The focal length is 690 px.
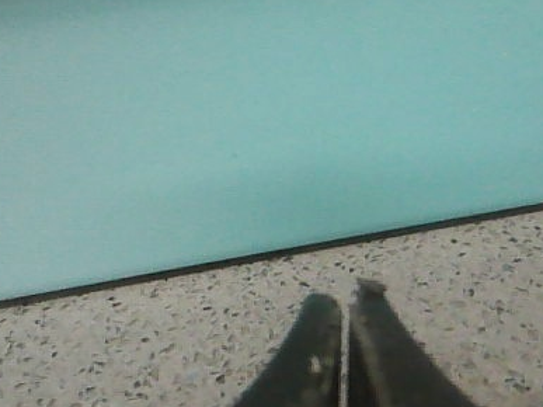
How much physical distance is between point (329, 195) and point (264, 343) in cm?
4.3

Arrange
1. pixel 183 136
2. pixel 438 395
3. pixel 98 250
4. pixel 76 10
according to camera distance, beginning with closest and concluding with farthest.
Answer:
pixel 438 395, pixel 76 10, pixel 183 136, pixel 98 250

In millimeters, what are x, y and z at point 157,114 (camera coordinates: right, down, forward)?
(-27, -21, 168)

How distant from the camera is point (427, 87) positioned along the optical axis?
169mm

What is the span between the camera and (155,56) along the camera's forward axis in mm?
159

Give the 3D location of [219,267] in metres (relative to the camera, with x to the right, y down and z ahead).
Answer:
(-0.015, 0.019, 0.206)

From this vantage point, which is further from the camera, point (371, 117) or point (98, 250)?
point (98, 250)

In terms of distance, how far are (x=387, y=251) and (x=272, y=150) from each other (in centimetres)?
4.9

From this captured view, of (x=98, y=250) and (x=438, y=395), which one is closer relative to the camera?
(x=438, y=395)

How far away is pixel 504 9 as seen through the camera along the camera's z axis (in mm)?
157

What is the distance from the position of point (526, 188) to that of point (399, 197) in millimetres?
38

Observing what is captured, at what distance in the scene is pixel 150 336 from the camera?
18.9cm

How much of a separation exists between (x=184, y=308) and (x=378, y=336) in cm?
10.9

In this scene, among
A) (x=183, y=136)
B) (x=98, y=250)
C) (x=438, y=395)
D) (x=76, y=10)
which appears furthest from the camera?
(x=98, y=250)

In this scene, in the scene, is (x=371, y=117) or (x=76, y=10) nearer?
(x=76, y=10)

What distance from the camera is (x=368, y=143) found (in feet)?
0.585

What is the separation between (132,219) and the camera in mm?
188

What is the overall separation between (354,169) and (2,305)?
10.8 cm

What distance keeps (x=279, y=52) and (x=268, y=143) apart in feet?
0.084

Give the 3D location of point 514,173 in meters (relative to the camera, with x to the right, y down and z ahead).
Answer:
(0.068, -0.008, 0.189)

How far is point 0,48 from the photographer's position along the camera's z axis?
6.10 inches

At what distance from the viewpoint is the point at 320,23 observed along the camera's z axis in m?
0.156

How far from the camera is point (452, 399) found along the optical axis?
0.077m
